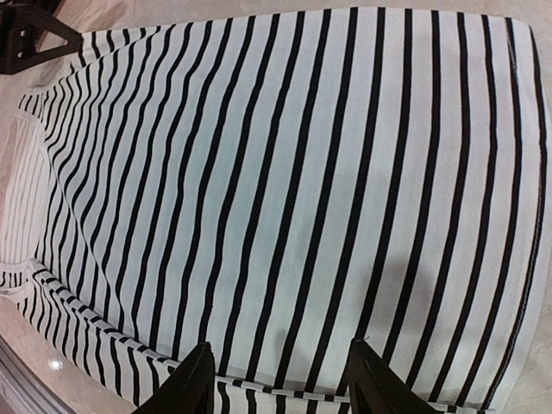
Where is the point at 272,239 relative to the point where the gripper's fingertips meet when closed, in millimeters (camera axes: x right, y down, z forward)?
(-4, -34, 74)

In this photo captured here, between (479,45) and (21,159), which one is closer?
(479,45)

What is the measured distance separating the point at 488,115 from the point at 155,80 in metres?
0.238

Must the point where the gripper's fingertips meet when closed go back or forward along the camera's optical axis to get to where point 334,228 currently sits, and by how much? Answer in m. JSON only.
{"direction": "forward", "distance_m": 0.065}

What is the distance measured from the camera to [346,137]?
0.161m

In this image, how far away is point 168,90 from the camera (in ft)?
0.661

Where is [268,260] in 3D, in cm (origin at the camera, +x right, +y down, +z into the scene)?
(-0.5, 3.1, 16.6)

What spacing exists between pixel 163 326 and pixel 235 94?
16.5 cm

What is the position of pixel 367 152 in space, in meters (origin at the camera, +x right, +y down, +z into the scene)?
(0.050, -0.030, 0.157)

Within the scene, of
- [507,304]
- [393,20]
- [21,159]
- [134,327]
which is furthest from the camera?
[21,159]

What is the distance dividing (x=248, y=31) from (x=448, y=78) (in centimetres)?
14.1

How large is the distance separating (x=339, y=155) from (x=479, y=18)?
0.490 ft

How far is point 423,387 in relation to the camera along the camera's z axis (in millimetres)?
132

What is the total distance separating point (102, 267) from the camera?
20.2cm

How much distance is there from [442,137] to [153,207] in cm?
18.9

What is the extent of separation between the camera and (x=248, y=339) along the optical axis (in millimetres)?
164

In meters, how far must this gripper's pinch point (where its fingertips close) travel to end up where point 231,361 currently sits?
0.090

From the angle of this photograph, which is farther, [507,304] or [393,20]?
[393,20]

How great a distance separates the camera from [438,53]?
150 millimetres

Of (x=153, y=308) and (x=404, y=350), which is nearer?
(x=404, y=350)

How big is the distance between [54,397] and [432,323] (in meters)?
0.381

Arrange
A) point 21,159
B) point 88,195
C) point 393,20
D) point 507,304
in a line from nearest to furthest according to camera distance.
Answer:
point 507,304, point 393,20, point 88,195, point 21,159

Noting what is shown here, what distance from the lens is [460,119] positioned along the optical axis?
14.3 cm

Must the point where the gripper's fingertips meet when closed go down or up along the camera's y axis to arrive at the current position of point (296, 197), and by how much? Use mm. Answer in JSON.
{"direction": "up", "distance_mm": 58}

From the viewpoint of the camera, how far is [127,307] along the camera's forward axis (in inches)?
7.54

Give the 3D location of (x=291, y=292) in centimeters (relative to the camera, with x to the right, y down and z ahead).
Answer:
(0.8, 4.9, 16.0)

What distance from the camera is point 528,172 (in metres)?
0.128
